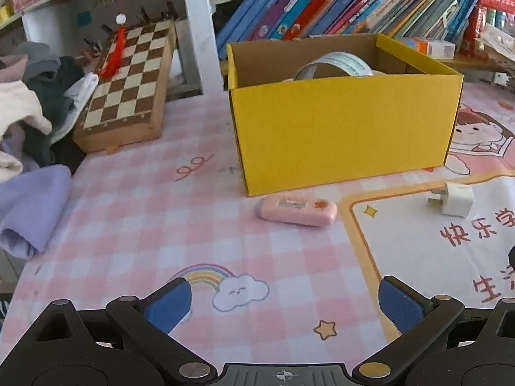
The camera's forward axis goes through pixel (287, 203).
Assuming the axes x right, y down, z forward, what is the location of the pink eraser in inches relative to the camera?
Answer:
[0.4, 0.1, 10.7]
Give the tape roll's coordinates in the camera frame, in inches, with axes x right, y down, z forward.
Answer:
[1.8, -5.2, 10.3]
